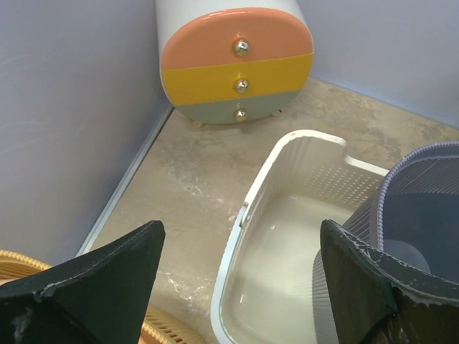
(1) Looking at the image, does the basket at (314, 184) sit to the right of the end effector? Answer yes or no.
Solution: Yes.
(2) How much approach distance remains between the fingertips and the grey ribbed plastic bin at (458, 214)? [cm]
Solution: About 14 centimeters, forward only.
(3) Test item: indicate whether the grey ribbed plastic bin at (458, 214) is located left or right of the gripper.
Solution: Right, that's it.
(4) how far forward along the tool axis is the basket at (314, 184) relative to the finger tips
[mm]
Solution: Around 235 millimeters to go.
